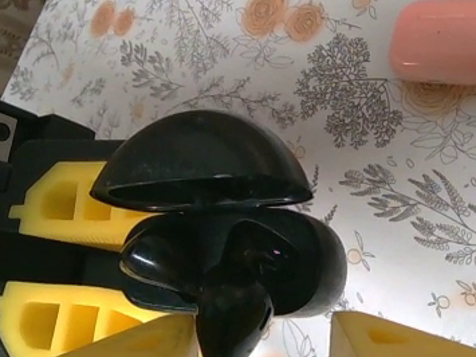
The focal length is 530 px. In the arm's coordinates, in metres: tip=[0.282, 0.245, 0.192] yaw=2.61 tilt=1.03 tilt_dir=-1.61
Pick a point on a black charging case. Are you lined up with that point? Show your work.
Black charging case: pixel (251, 265)
Going straight down, the gripper lands at: (264, 336)
Error right in the image ≈ 0.000 m
Error up in the image ≈ 0.013 m
Image right, in the arm's axes = (cos(yaw), sin(yaw)) = (cos(2.61), sin(2.61)) = (-0.862, 0.507)
Image up, in the arm's axes = (-sin(yaw), cos(yaw)) = (-0.507, -0.862)
Move = error right * image right + error up * image up = 0.000 * (-0.862, 0.507) + 0.013 * (-0.507, -0.862) = (-0.007, -0.011) m
Goal = tip + move = (0.282, 0.245) + (-0.007, -0.011) = (0.275, 0.234) m
Length of the move = sqrt((-0.007)^2 + (-0.011)^2) = 0.013 m
Lined up (within 0.02 m)? 0.013 < 0.02, so yes
